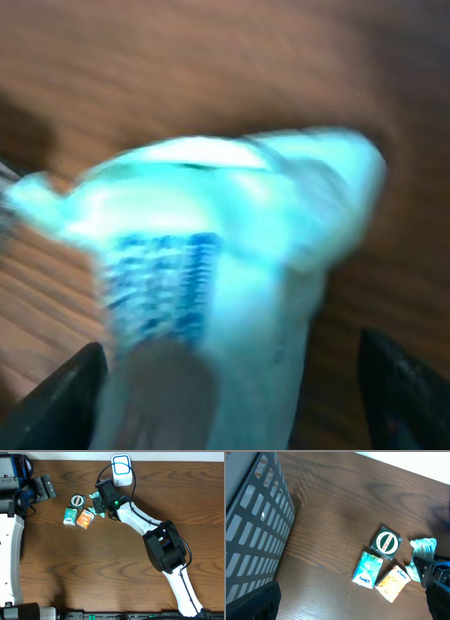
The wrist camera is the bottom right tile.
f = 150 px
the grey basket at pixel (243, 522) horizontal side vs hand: left
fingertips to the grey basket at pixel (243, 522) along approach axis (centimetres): 8
